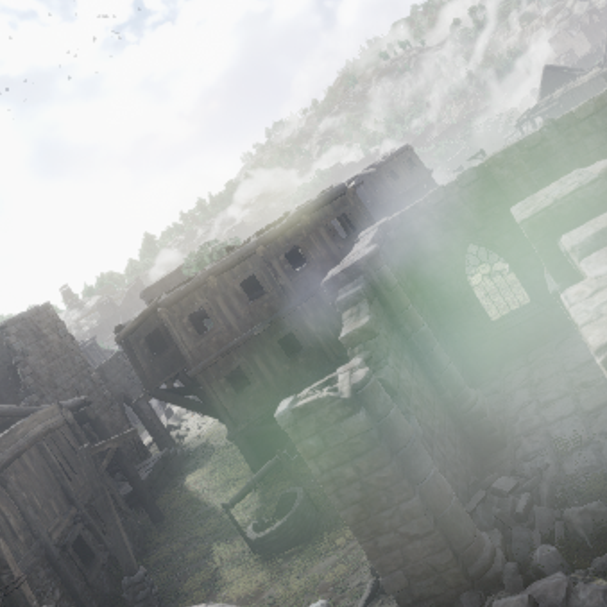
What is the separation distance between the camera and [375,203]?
46888mm

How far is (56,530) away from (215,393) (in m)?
6.93

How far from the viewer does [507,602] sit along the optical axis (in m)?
8.87

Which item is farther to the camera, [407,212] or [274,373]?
[274,373]

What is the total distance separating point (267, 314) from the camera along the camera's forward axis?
924 inches

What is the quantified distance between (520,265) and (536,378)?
3.56m

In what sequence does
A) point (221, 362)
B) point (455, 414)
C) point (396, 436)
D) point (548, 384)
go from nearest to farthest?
1. point (396, 436)
2. point (455, 414)
3. point (548, 384)
4. point (221, 362)

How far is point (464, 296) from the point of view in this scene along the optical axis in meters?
18.9

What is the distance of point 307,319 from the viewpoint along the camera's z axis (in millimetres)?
23497

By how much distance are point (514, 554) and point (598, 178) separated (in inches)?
278

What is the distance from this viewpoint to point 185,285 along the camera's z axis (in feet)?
76.6

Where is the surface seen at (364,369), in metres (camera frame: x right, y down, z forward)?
(1.08, 1.06, 10.17)

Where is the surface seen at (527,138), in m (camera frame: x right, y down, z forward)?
(6.97, -5.12, 16.72)

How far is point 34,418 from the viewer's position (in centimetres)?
2023

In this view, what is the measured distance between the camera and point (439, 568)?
33.2 feet

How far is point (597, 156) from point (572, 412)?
772cm

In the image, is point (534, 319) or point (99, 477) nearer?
point (99, 477)

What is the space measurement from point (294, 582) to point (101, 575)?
756 cm

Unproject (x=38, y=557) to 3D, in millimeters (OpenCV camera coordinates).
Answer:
(-6888, 6451, 17086)

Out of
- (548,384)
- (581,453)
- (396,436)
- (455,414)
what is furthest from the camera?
(548,384)

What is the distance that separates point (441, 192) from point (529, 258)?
3518 millimetres

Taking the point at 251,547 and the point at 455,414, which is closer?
the point at 455,414

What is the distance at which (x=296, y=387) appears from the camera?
23.6 m
